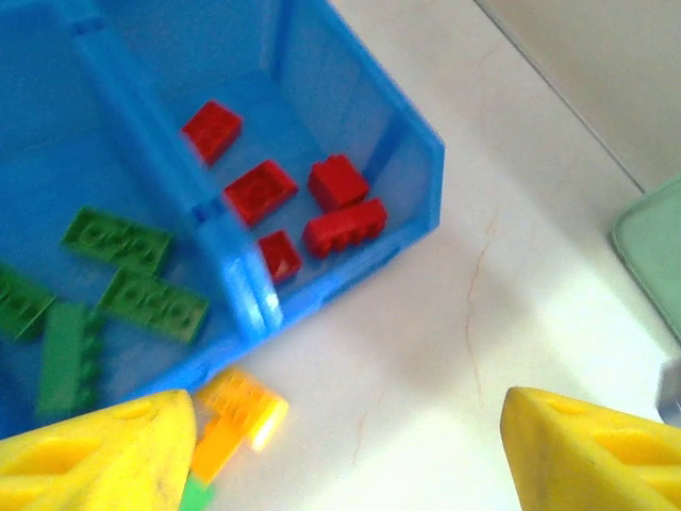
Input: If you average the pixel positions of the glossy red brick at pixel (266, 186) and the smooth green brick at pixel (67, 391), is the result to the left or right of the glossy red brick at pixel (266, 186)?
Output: left
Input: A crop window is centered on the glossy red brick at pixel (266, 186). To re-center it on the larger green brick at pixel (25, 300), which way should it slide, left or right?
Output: left
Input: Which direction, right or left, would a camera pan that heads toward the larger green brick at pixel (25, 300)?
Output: left
